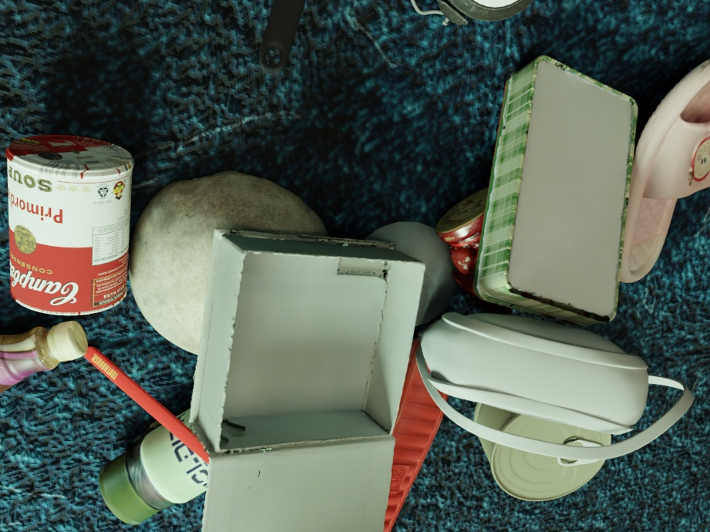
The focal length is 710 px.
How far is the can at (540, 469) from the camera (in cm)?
74.6
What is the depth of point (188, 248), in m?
0.564
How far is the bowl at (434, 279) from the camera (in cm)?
65.7
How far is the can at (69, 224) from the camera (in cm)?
55.1
